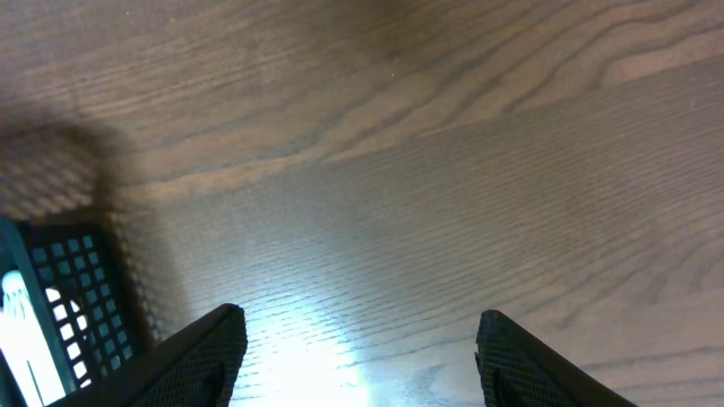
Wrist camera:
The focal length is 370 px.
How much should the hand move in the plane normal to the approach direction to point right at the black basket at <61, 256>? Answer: 18.9cm left, then 5.5cm down
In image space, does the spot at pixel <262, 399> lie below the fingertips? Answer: yes
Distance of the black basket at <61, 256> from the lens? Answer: 23.0cm
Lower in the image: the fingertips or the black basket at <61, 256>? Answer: the fingertips
